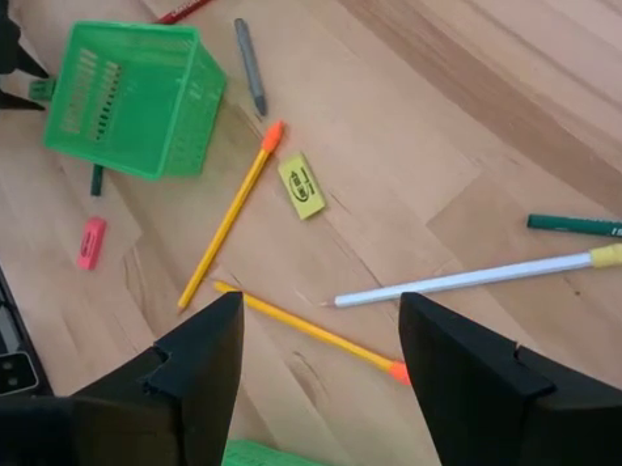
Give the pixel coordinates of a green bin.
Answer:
(132, 98)

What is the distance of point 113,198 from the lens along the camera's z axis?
398 mm

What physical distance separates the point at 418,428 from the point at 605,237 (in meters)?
0.152

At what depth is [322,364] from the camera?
0.294 meters

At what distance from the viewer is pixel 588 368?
0.766ft

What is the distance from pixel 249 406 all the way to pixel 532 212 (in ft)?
0.763

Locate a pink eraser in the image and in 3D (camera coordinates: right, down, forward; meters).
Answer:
(91, 242), at (-0.212, 0.009, 0.396)

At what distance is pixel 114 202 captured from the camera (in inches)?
15.60

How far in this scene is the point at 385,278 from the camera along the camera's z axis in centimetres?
28.2

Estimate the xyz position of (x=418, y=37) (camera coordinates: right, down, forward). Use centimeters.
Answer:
(7.1, -13.0, 28.8)

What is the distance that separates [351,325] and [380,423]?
0.211ft

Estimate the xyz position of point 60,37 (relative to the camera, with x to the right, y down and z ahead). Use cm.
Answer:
(-28.0, -21.9, 45.7)

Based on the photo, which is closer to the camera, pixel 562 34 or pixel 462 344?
pixel 462 344

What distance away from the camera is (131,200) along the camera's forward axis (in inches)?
15.24

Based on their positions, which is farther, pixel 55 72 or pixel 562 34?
pixel 55 72

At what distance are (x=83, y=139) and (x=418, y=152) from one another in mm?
304

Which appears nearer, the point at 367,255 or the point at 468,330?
the point at 468,330

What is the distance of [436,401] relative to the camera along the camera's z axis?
88 mm

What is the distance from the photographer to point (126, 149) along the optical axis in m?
0.392

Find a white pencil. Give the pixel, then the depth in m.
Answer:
[486, 275], 0.254 m
